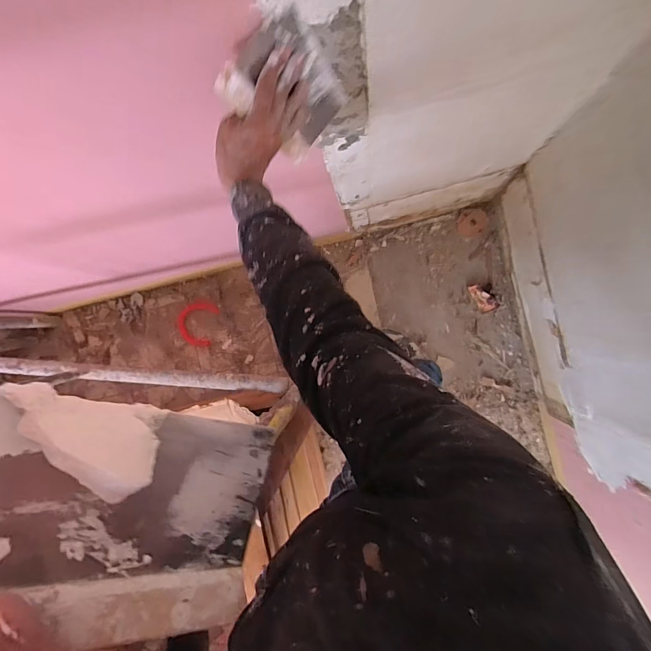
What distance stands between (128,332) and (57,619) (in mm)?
1570

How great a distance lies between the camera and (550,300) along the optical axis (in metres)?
1.043

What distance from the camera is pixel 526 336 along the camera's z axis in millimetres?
1282

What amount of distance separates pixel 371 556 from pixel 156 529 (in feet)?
0.391

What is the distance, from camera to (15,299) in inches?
54.78

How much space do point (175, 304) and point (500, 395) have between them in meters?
1.301

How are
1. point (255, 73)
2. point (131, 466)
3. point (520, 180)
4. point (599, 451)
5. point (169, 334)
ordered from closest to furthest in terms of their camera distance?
point (131, 466) → point (255, 73) → point (599, 451) → point (520, 180) → point (169, 334)

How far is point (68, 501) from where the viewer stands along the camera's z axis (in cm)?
18.3

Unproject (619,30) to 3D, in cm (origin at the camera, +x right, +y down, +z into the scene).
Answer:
(39.3, -39.4, 50.3)

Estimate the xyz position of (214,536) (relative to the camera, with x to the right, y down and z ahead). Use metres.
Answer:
(-0.067, 0.127, 0.227)

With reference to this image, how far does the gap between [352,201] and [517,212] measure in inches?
20.47

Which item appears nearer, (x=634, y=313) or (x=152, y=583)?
(x=152, y=583)

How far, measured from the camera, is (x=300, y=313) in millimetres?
391

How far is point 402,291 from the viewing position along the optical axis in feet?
4.597

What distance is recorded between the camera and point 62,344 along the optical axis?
1.643 meters

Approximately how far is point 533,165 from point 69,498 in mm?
1153

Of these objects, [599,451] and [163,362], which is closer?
[599,451]

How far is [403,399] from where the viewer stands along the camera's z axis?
263 mm

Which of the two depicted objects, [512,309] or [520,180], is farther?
[512,309]

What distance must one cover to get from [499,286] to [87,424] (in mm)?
1364

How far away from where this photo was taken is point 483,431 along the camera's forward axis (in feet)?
0.716

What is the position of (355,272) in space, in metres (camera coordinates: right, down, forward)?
(0.114, -0.198, 1.406)

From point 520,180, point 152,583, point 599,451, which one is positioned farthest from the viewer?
point 520,180
